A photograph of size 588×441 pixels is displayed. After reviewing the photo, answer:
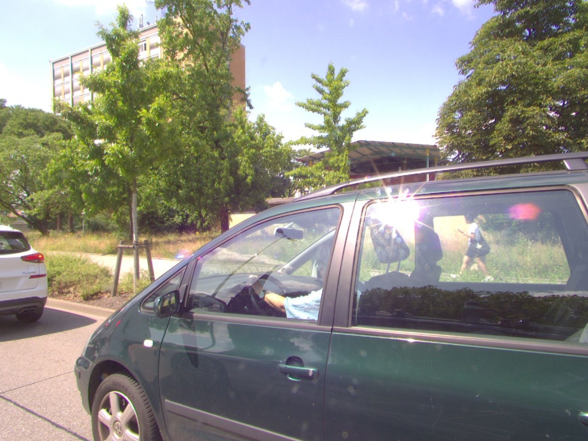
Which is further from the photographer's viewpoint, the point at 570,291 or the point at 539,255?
the point at 570,291

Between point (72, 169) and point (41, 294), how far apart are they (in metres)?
14.2

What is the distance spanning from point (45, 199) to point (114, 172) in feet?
73.6

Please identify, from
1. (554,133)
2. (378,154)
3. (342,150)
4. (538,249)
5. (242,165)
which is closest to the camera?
(538,249)

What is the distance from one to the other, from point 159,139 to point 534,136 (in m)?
11.3

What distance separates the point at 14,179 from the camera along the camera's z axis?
27208 mm

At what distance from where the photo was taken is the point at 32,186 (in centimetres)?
2911

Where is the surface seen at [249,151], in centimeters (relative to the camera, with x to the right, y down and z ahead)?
(-203, -304, 1747)

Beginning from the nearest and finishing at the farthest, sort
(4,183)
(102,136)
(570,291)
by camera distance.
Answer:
(570,291), (102,136), (4,183)

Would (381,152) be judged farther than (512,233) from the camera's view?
Yes

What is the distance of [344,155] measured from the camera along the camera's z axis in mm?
16111

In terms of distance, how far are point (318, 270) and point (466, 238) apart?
203cm

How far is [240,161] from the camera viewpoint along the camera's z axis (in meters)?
19.3

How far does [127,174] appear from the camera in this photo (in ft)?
24.0

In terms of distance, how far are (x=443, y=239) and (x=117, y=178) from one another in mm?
7702

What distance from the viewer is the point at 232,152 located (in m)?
21.6

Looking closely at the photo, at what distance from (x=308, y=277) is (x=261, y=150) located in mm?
15517

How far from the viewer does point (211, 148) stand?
9.12 meters

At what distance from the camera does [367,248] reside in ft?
5.45

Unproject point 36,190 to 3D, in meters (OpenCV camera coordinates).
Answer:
(-20.47, -2.24, 30.31)

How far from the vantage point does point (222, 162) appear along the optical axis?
765 inches

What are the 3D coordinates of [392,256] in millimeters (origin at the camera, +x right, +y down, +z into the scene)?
(441, 153, 1673)
